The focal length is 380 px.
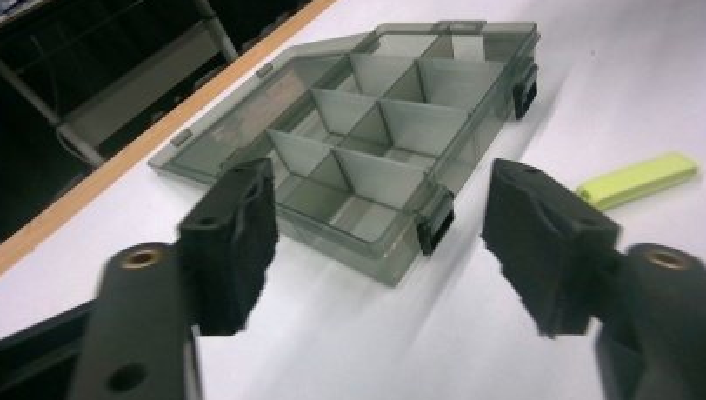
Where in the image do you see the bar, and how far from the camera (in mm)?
(640, 180), 181 mm

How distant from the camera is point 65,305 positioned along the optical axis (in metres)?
0.26

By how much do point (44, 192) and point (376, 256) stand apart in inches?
83.17

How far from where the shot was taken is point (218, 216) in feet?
0.25

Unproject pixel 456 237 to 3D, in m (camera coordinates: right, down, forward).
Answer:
(0.056, 0.020, 0.204)

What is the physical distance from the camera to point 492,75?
23.5 centimetres

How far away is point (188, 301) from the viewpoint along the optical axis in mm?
70

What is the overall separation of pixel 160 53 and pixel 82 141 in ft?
1.74

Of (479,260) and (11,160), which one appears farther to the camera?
(11,160)

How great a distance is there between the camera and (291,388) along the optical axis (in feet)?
0.57

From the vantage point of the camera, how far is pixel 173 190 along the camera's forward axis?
0.32 metres

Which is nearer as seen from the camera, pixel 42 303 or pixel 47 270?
pixel 42 303

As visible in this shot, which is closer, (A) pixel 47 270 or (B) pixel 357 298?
(B) pixel 357 298

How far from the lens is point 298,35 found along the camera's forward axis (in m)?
0.47

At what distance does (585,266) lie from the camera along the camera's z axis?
75mm

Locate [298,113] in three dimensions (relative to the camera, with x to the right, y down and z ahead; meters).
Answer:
(-0.040, -0.063, 0.275)

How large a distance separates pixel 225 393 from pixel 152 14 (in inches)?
78.16

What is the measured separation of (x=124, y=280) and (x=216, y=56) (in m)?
2.03
